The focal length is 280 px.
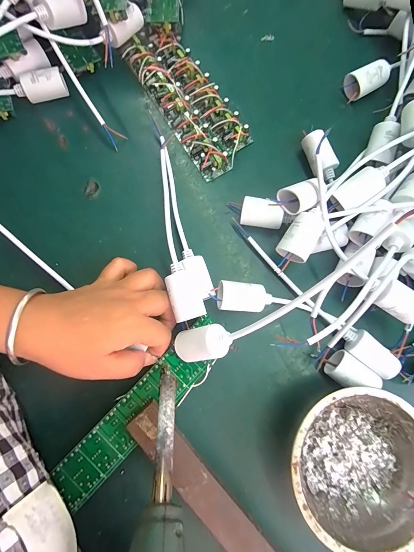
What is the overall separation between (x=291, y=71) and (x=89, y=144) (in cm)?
26.2

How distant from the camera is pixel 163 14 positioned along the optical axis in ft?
1.07

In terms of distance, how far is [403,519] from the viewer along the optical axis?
23.9 centimetres

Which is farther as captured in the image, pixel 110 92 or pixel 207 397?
pixel 110 92

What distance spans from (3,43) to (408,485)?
576 mm

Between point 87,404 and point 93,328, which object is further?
point 87,404

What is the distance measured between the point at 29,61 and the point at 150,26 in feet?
0.47

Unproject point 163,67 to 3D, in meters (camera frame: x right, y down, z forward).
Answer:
(-0.051, -0.244, 0.328)

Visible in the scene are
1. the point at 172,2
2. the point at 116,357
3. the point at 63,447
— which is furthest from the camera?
the point at 172,2

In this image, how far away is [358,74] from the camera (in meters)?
0.32

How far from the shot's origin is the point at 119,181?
1.018ft

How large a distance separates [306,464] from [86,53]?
49.1cm

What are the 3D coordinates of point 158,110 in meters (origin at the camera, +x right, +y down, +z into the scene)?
(-0.057, -0.195, 0.331)

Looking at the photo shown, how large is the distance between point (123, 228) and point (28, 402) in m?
0.19

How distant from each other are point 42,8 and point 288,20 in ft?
0.97

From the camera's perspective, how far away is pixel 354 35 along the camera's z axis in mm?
358

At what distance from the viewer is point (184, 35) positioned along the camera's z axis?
1.114ft

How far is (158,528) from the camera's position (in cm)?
16.2

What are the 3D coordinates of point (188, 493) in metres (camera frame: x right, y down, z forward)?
(-0.015, 0.185, 0.237)

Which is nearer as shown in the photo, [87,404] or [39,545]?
[39,545]

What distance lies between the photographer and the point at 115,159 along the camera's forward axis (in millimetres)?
319

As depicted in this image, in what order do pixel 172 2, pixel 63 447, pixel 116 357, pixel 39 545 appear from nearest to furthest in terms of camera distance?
pixel 39 545 < pixel 116 357 < pixel 63 447 < pixel 172 2

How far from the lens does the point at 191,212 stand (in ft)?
1.02
